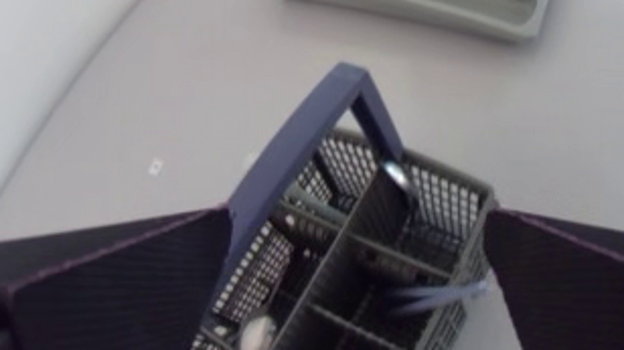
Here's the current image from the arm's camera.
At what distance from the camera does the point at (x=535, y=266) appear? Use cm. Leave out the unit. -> 8.6
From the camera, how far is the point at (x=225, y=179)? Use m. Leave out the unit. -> 0.471
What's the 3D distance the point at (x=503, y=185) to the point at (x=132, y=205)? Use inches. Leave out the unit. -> 15.2
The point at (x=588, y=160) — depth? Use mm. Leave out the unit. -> 359
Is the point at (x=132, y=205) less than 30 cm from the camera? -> No.
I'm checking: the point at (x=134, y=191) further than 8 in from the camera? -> Yes.
